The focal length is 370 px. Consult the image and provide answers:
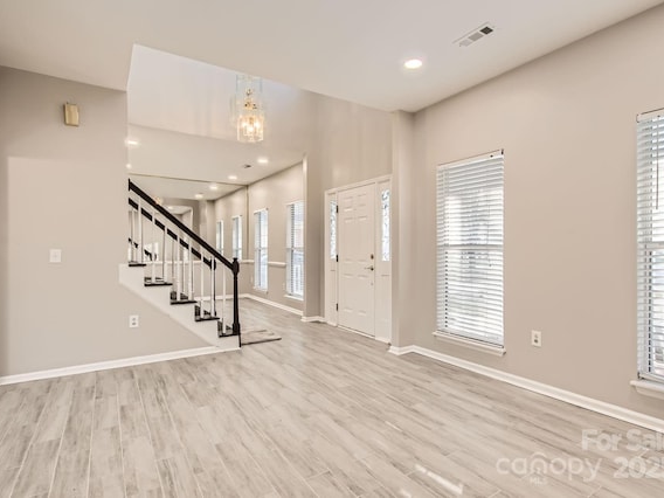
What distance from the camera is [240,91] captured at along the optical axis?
4.99 metres

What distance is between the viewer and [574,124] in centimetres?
284

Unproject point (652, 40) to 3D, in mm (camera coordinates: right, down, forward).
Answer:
(2113, -1374, 2447)

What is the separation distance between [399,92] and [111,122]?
9.44ft

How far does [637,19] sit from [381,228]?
298 cm

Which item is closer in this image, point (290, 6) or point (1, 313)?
point (290, 6)

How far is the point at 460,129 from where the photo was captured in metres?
3.73

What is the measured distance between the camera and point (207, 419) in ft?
8.34

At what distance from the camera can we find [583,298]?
110 inches

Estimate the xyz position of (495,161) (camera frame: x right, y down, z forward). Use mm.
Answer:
(1508, -805, 3423)

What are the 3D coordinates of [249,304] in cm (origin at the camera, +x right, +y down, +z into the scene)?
(-175, 118, 781)

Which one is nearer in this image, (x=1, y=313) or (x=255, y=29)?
(x=255, y=29)

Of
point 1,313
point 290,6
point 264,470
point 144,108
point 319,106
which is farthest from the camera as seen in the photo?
point 319,106

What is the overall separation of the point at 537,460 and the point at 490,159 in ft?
8.10

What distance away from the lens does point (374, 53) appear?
2969 mm

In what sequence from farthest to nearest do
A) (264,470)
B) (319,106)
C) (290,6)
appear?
(319,106) > (290,6) > (264,470)

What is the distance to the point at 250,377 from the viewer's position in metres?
3.41

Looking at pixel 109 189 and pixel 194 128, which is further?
pixel 194 128

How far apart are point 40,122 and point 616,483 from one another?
4.94m

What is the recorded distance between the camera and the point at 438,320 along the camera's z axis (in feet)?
13.1

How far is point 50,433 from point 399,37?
3614 millimetres

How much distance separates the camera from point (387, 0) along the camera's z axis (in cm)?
233

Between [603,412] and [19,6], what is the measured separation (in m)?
4.83
